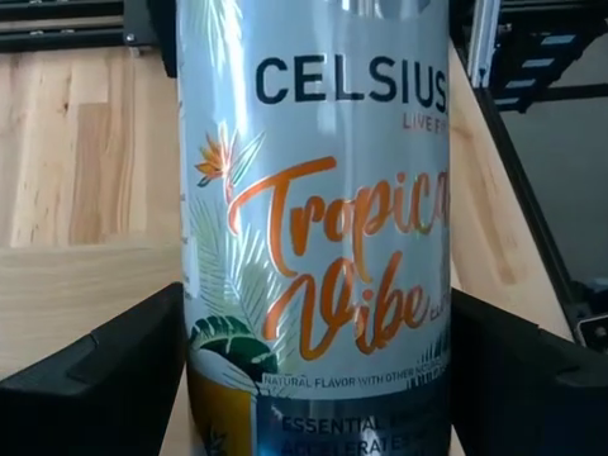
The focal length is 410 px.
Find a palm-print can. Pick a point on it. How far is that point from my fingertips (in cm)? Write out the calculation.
Where the fingertips would meet: pixel (301, 303), depth ~ 11.0 cm
Palm-print can: pixel (313, 88), depth ~ 6.9 cm
Forward = object depth - fingertip depth = 6.9 - 11.0 = -4.1 cm
Right of the fingertips ~ -0.2 cm
Down from the fingertips ~ -4.3 cm
Total distance = sqrt(forward**2 + right**2 + down**2) = sqrt((-4.1)**2 + (-0.2)**2 + (-4.3)**2) = 5.9 cm
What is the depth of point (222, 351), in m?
0.08
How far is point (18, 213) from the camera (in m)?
0.42
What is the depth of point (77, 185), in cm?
43.2
